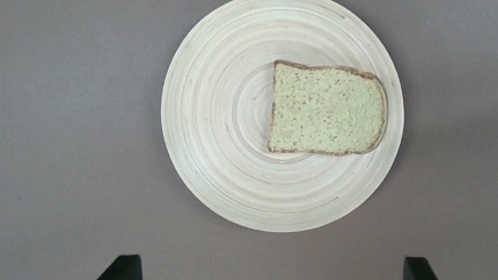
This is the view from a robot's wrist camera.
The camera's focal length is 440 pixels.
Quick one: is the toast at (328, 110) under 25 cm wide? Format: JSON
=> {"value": true}
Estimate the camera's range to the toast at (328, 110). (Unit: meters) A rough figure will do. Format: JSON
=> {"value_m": 0.55}
